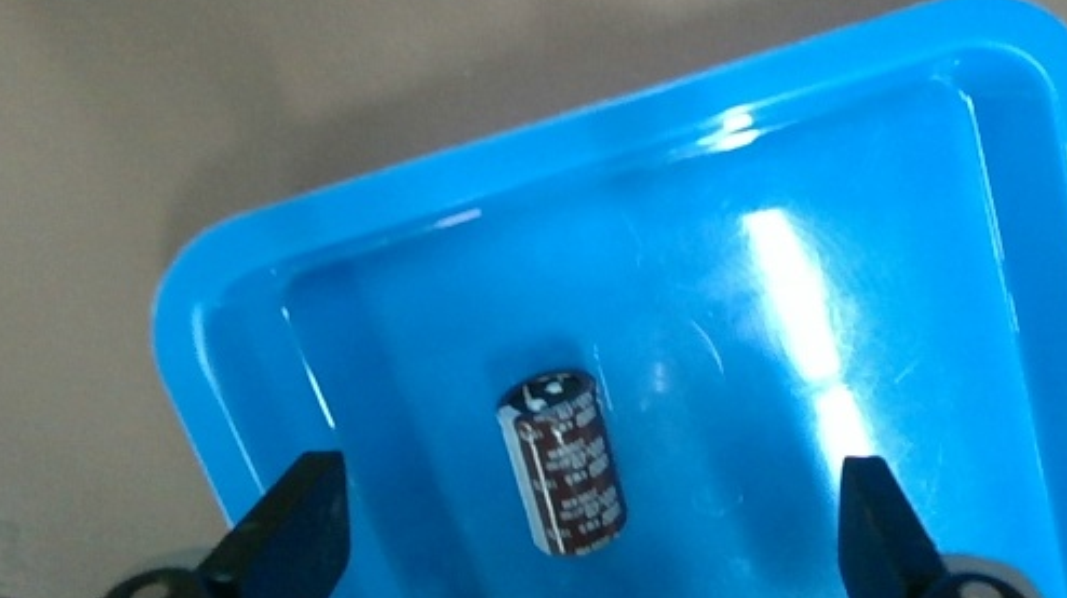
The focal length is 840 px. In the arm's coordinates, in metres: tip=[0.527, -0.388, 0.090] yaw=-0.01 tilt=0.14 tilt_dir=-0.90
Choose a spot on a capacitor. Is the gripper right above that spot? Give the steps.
Capacitor: at (549, 413)
Where the gripper would land: (585, 325)
Error right in the image ~ -0.011 m
Error up in the image ~ -0.016 m
Image right, in the arm's axes = (cos(yaw), sin(yaw)) = (cos(-0.01), sin(-0.01)) = (1.000, -0.010)
Image up, in the arm's axes = (-sin(yaw), cos(yaw)) = (0.010, 1.000)
Move = error right * image right + error up * image up = -0.011 * (1.000, -0.010) + (-0.016) * (0.010, 1.000) = (-0.011, -0.016) m
Target = tip + move = (0.527, -0.388) + (-0.011, -0.016) = (0.516, -0.404) m
Length of the move = sqrt((-0.011)**2 + (-0.016)**2) = 0.019 m
Lined up (within 0.02 m)? 0.019 < 0.02, so yes
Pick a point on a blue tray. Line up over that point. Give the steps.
Blue tray: at (824, 249)
Where the gripper would land: (585, 325)
Error right in the image ~ 0.075 m
Error up in the image ~ 0.022 m
Image right, in the arm's axes = (cos(yaw), sin(yaw)) = (cos(-0.01), sin(-0.01)) = (1.000, -0.010)
Image up, in the arm's axes = (-sin(yaw), cos(yaw)) = (0.010, 1.000)
Move = error right * image right + error up * image up = 0.075 * (1.000, -0.010) + 0.022 * (0.010, 1.000) = (0.075, 0.021) m
Target = tip + move = (0.527, -0.388) + (0.075, 0.021) = (0.602, -0.367) m
Length of the move = sqrt(0.075**2 + 0.021**2) = 0.078 m
Lined up to begin with (within 0.02 m)? 0.078 >= 0.02, so no
